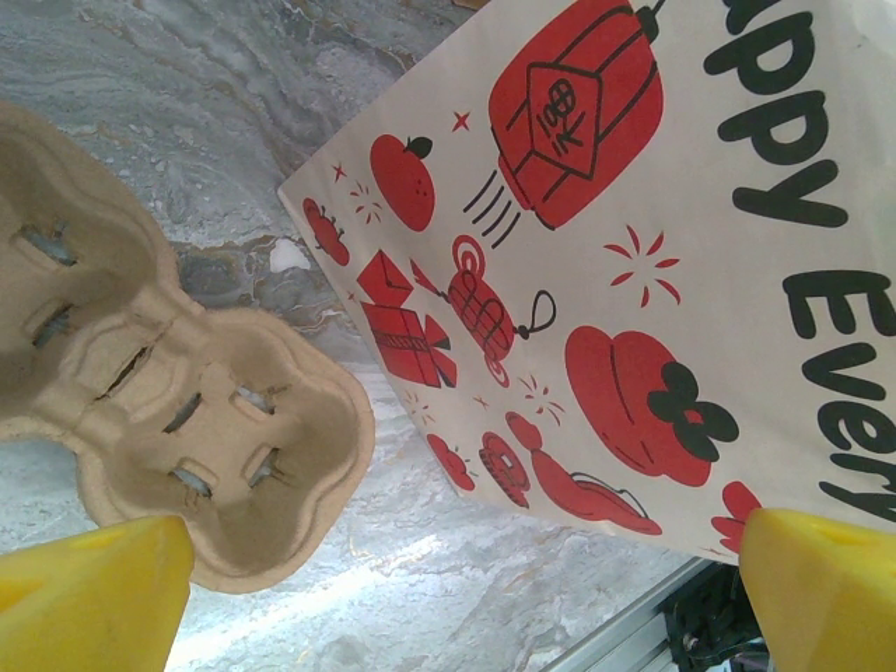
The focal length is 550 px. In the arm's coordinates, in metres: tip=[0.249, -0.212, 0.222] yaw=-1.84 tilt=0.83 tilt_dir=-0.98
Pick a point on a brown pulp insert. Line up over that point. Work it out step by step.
Brown pulp insert: at (198, 413)
Going straight down, the gripper lands at: (216, 464)
Gap right in the image ~ -0.010 m
Gap up in the image ~ 0.023 m
Image right, in the arm's axes = (cos(yaw), sin(yaw)) = (cos(-1.84), sin(-1.84)) = (-0.266, -0.964)
Image up, in the arm's axes = (-sin(yaw), cos(yaw)) = (0.964, -0.266)
Move = gap right * image right + gap up * image up = -0.010 * (-0.266, -0.964) + 0.023 * (0.964, -0.266) = (0.025, 0.004) m
New position = tip + move = (0.249, -0.212) + (0.025, 0.004) = (0.274, -0.208) m
Distance to move = sqrt(0.025**2 + 0.004**2) = 0.025 m
Lined up already (within 0.02 m)? 0.025 >= 0.02, so no
